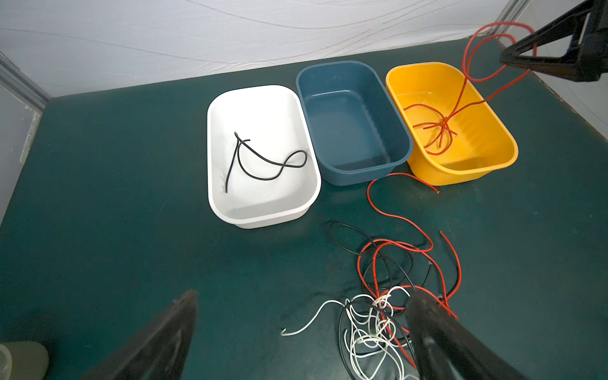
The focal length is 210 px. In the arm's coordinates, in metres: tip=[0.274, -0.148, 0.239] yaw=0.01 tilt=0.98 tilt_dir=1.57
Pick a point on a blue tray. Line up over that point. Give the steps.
Blue tray: at (359, 133)
Going straight down, the gripper lands at: (296, 310)
Error right in the picture ≈ 0.130 m
Error up in the picture ≈ 0.295 m
Picture right, in the arm's axes = (cos(yaw), sin(yaw)) = (cos(0.01), sin(0.01)) = (1.000, 0.010)
Picture up, in the arm's axes = (-sin(yaw), cos(yaw)) = (-0.010, 1.000)
Move = error right × picture right + error up × picture up = 0.130 × (1.000, 0.010) + 0.295 × (-0.010, 1.000) = (0.127, 0.296) m
Goal = tip + move = (0.274, -0.148) + (0.127, 0.296) = (0.401, 0.148) m
Length of the move = √(0.127² + 0.296²) = 0.322 m
Lined up before the move (within 0.02 m)? 0.322 ≥ 0.02, so no
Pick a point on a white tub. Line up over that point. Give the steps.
White tub: at (260, 112)
Going straight down, the gripper lands at: (296, 310)
Error right in the picture ≈ -0.073 m
Error up in the picture ≈ 0.330 m
Picture right, in the arm's axes = (cos(yaw), sin(yaw)) = (cos(0.01), sin(0.01)) = (1.000, 0.010)
Picture up, in the arm's axes = (-sin(yaw), cos(yaw)) = (-0.010, 1.000)
Move = error right × picture right + error up × picture up = -0.073 × (1.000, 0.010) + 0.330 × (-0.010, 1.000) = (-0.076, 0.329) m
Goal = tip + move = (0.274, -0.148) + (-0.076, 0.329) = (0.198, 0.181) m
Length of the move = √((-0.076)² + 0.329²) = 0.338 m
Lined up before the move (within 0.02 m)? 0.338 ≥ 0.02, so no
